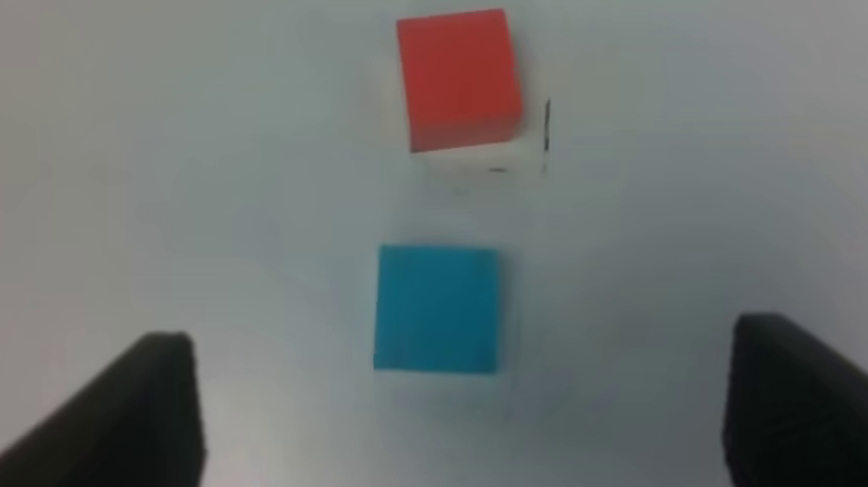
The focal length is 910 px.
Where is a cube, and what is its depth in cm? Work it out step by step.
Position in the image: (462, 90)
Edge pixels: (453, 13), (468, 145)
Apparent size = √((468 − 453)² + (145 − 13)²) = 133 px
Real size ≈ 5.0 cm
Distance from the camera = focal length × real size ÷ apparent size = 910 × 5.0 ÷ 133 = 34.2 cm
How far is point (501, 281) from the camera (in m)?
0.335
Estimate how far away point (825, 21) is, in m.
0.369
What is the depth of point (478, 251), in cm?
30.3
